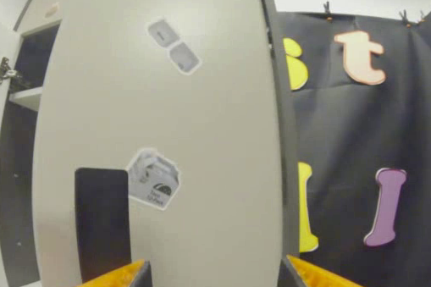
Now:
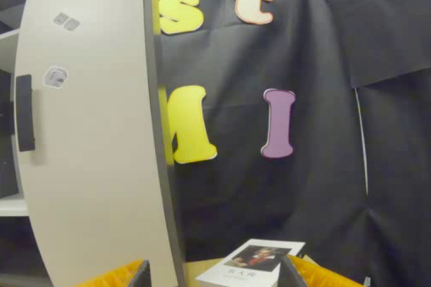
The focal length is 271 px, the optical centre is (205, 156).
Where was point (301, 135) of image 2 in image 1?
[407, 223]
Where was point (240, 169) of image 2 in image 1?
[341, 262]
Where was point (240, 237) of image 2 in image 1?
out of view
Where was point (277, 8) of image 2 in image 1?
[388, 63]
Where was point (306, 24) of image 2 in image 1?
[417, 84]
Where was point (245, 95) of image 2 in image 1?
[357, 175]
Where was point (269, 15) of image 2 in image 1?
[381, 73]
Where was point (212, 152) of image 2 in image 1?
[313, 244]
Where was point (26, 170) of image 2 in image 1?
out of view
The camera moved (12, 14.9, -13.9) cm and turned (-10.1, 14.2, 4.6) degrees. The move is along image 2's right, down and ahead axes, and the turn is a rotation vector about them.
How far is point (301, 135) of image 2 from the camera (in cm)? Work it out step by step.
Match in image 1: (407, 223)
Lens distortion: too large to triangulate
Depth ≈ 100.3 cm
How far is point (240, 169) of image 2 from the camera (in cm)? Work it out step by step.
Match in image 1: (341, 262)
Lens distortion: too large to triangulate
Depth ≈ 98.6 cm
